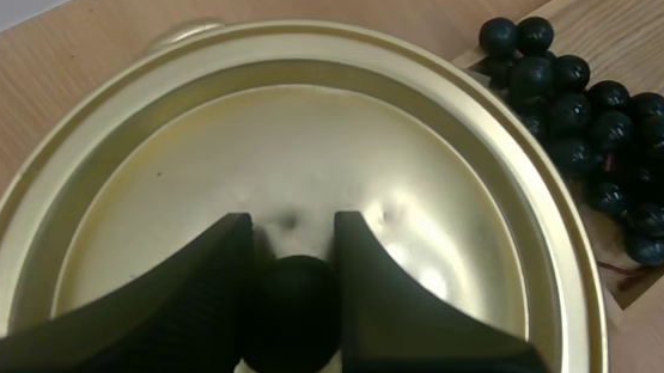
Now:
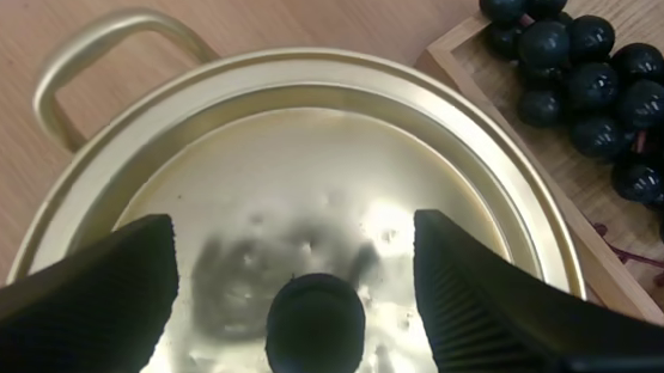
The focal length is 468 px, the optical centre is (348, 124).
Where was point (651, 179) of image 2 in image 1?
[616, 195]
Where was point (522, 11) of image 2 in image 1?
[514, 47]
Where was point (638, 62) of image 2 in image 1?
[608, 96]
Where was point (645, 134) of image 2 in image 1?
[612, 156]
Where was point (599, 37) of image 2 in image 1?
[577, 73]
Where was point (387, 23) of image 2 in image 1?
hidden
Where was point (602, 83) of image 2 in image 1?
[578, 110]
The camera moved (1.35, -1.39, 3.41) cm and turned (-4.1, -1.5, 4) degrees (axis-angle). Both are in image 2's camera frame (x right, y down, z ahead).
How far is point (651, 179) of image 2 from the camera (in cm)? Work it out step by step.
Match in image 1: (616, 195)
Lens distortion: small
With the camera's turn undone = (616, 195) rotated by (4.1, 1.5, -4) degrees = (634, 143)
Disparity in y = 143 - 179 = -36 px
Pixels from centre = 143 - 124 = 19 px
Depth = (focal length * move down - pixels from centre * move ahead) / disparity = (468 * (-1.39) - 19 * 3.41) / (-36) = (-650.52 - 64.79) / (-36) = -715.31 / (-36) = 19.9 cm
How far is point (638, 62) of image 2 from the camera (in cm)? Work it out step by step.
Match in image 1: (608, 96)
Lens distortion: small
With the camera's turn undone = (608, 96) rotated by (4.1, 1.5, -4) degrees = (623, 43)
Disparity in y = 43 - 62 = -19 px
Pixels from centre = 43 - 124 = -81 px
Depth = (focal length * move down - pixels from centre * move ahead) / disparity = (468 * (-1.39) - (-81) * 3.41) / (-19) = (-650.52 - (-276.21)) / (-19) = -374.31 / (-19) = 19.7 cm
